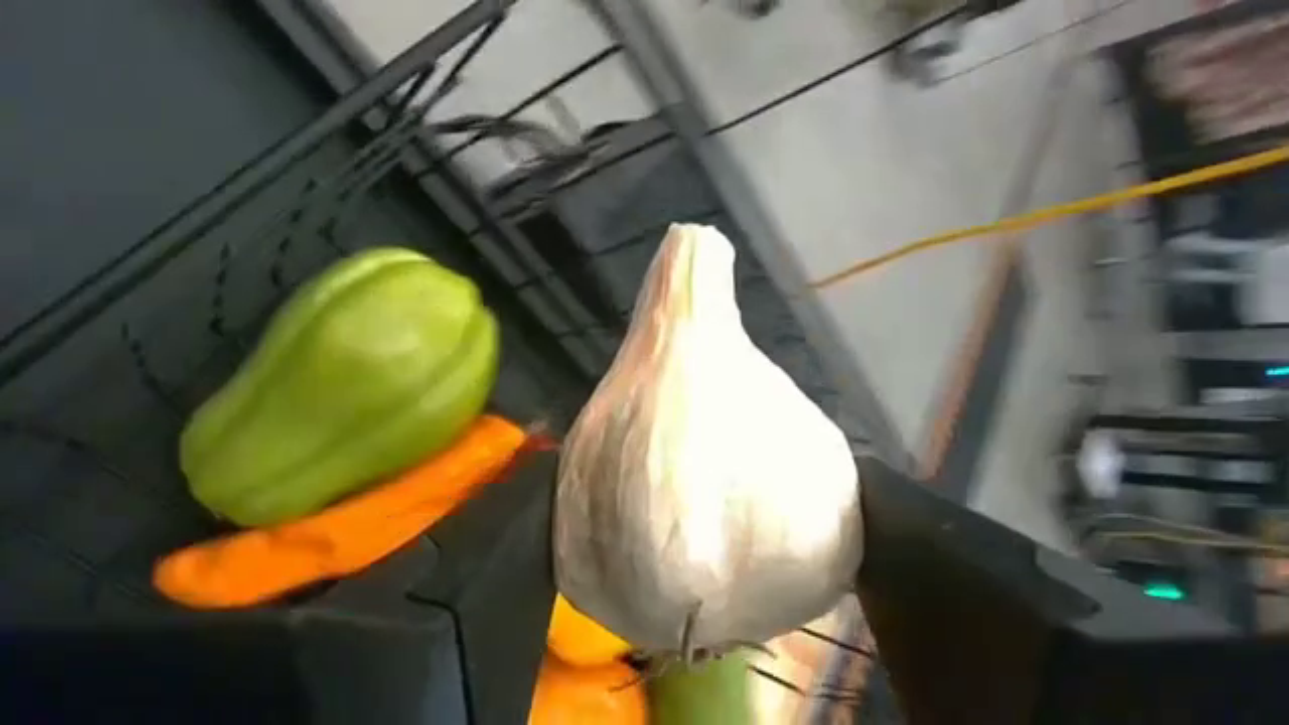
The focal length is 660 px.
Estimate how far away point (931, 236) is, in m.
2.528
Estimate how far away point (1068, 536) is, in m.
3.677
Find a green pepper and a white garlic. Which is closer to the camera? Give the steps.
Green pepper: pixel (359, 385), depth ≈ 19.2 cm
White garlic: pixel (709, 524), depth ≈ 8.8 cm
Depths: 8.8 < 19.2
Answer: white garlic
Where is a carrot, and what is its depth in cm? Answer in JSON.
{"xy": [238, 570], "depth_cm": 19.8}
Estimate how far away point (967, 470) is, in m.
2.737
